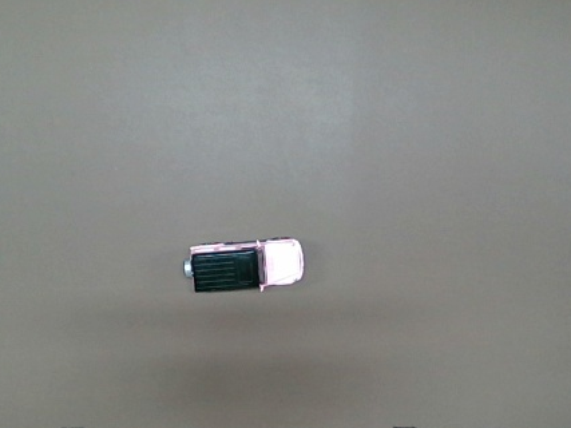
Question: Where in the image can you see the jeep?
Answer: (246, 266)

Question: Would you say the point at (441, 345) sits under 0.3 m away from the camera? (Y/N)
Answer: N

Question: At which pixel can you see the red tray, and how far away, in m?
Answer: No red tray in view, so I can't say.

